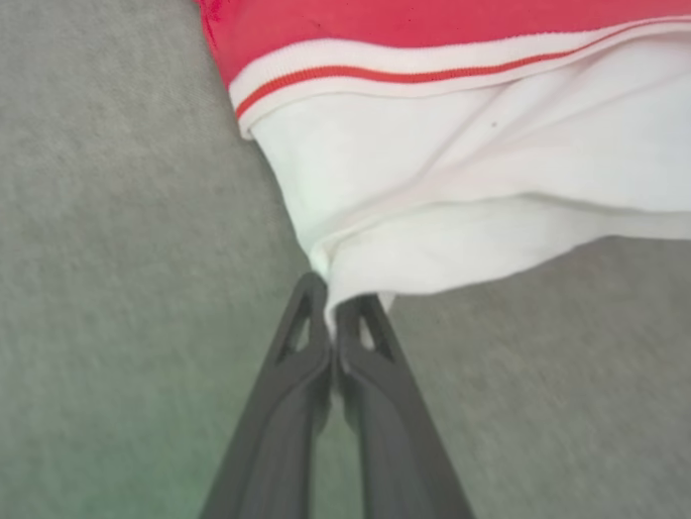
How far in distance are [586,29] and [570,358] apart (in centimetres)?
10.4

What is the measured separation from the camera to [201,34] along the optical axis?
0.162 m

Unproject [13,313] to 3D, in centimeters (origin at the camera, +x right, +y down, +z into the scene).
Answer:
(-9.1, 1.5, 13.4)

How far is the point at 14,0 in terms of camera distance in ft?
0.555

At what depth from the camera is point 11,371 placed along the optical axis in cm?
13.1

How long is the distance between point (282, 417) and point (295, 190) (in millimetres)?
71

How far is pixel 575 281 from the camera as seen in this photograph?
0.465ft

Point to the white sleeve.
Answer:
(526, 168)

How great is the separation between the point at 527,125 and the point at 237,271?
9.1 cm

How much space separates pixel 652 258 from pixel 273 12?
137 millimetres

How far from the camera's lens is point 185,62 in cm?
15.8

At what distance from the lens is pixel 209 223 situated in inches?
5.59

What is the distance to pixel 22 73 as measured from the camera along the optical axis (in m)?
0.158

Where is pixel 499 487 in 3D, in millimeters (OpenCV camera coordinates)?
(38, 57, 130)

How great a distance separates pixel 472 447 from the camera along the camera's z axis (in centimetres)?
13.1
